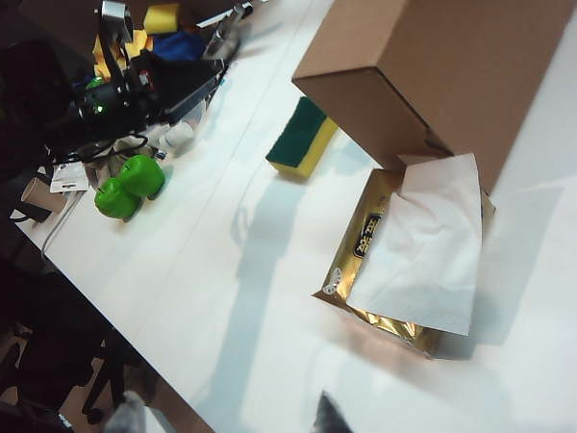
How far left/right must the TCP travel to sit in line with the box near (433,77)? Answer: 11.2 centimeters to the right
need the TCP aimed at the box near (433,77), camera frame up or down? Answer: up
